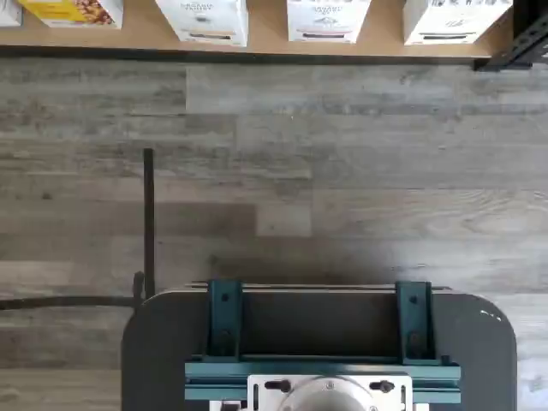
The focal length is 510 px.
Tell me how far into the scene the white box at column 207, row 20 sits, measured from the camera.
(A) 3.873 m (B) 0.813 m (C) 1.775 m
B
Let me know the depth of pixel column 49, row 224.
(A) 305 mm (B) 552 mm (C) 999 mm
C
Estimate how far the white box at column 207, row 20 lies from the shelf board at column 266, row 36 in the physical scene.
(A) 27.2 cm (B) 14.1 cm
B
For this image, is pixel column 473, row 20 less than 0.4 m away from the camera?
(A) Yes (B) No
B
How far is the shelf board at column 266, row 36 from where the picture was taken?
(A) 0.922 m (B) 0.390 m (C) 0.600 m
A
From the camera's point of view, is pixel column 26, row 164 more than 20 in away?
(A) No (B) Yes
B
